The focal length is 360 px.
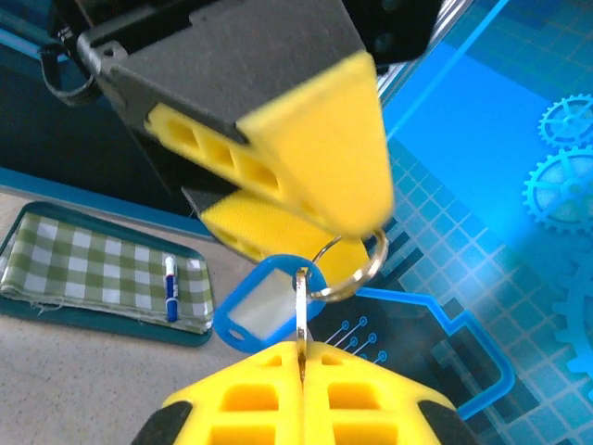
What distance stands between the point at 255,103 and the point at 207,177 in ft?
0.254

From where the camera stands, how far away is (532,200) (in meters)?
0.529

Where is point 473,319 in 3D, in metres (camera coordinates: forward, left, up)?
(0.547, -0.267, -0.141)

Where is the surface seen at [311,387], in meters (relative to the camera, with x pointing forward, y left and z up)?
(0.068, -0.003, -0.030)

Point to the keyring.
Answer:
[371,273]

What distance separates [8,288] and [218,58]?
19.97 inches

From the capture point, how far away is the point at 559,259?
0.488 metres

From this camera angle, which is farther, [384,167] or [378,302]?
[378,302]

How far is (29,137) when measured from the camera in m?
0.592

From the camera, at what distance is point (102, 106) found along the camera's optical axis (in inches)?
23.59

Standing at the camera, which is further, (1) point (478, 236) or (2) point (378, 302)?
(2) point (378, 302)

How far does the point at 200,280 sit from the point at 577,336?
0.571 meters

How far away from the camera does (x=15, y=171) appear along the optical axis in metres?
0.621

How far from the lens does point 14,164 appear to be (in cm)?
61.2

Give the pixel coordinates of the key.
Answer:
[260, 300]

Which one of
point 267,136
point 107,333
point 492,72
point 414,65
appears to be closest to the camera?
point 267,136

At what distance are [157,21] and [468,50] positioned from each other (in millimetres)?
722

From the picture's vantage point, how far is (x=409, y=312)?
627 millimetres

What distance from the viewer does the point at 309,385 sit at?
69mm
